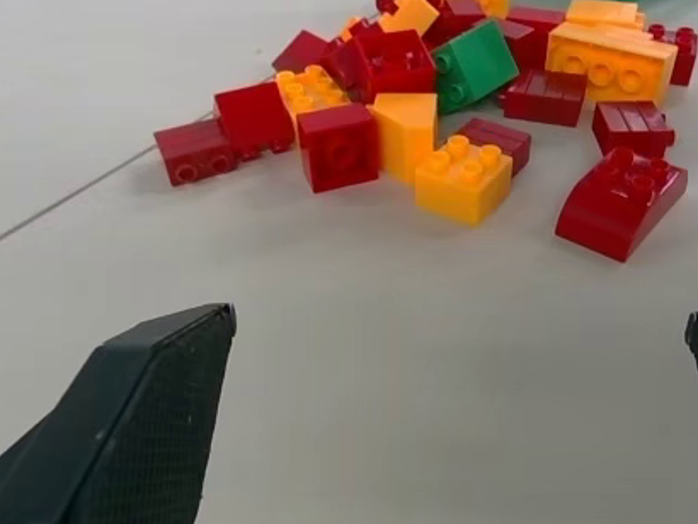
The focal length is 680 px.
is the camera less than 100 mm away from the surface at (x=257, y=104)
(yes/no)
No.

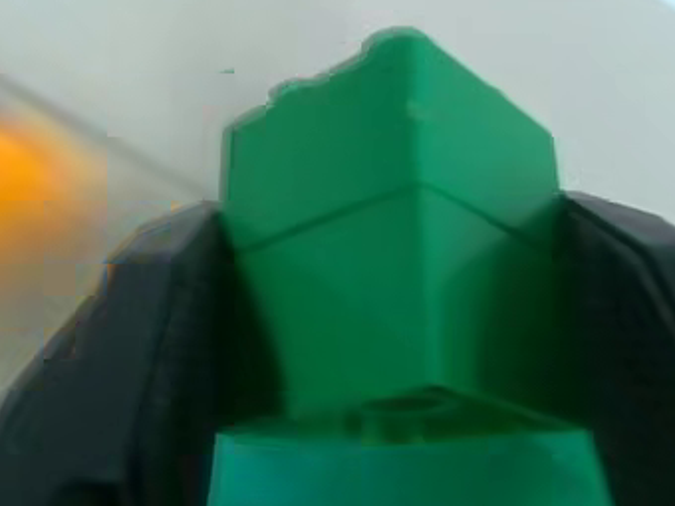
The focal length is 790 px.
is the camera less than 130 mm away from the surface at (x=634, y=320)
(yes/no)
Yes.

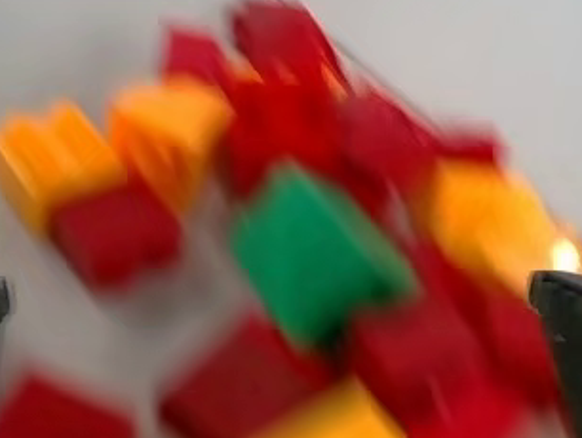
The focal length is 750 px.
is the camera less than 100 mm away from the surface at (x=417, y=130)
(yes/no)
No.

